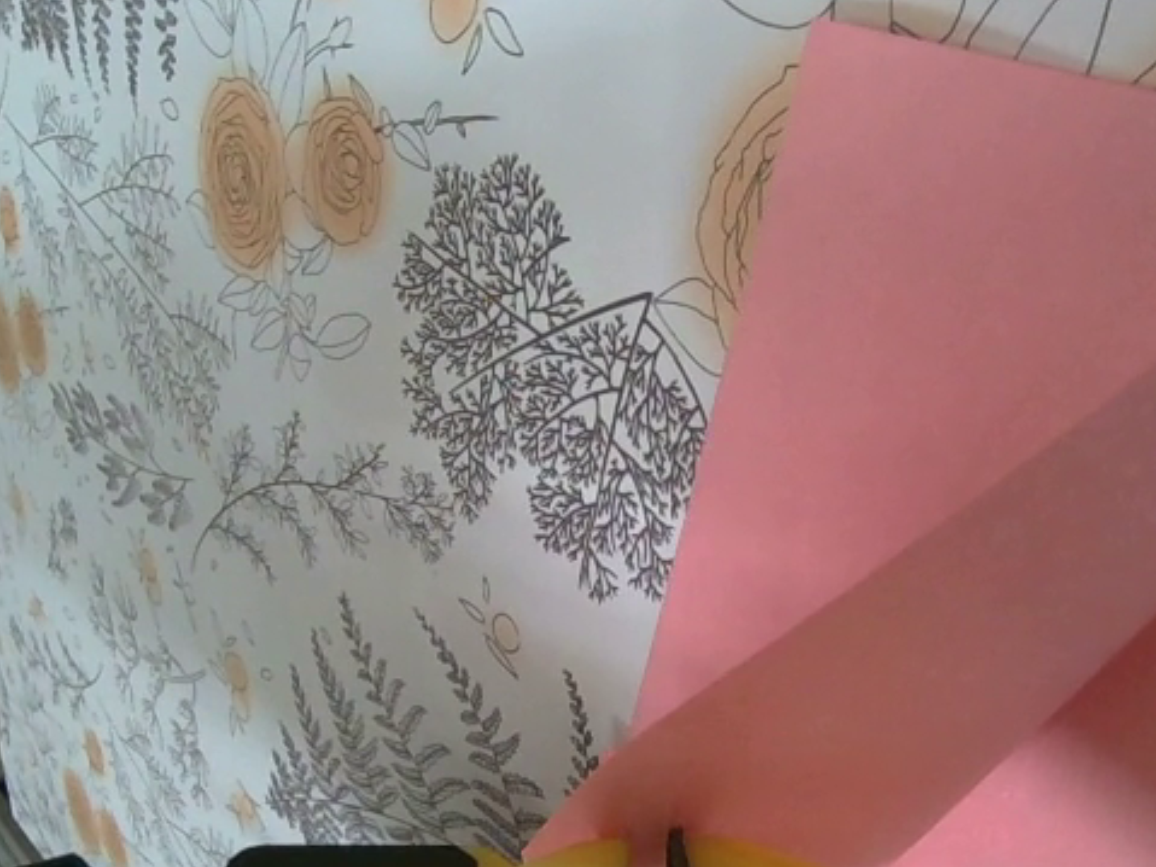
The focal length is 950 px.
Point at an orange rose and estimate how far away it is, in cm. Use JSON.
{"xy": [237, 143], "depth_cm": 19.8}
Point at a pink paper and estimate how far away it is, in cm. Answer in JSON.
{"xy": [1067, 319], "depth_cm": 9.0}
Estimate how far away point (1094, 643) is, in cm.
9.5
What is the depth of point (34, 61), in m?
0.27
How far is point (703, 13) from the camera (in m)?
0.11
